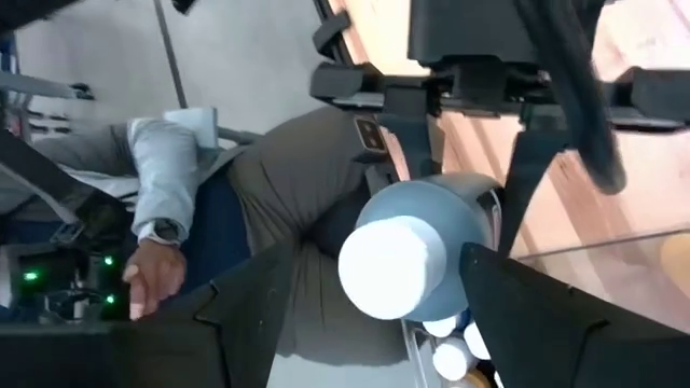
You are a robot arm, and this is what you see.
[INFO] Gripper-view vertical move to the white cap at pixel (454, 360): Down
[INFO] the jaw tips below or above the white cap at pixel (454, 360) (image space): Above
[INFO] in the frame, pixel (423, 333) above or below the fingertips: Below
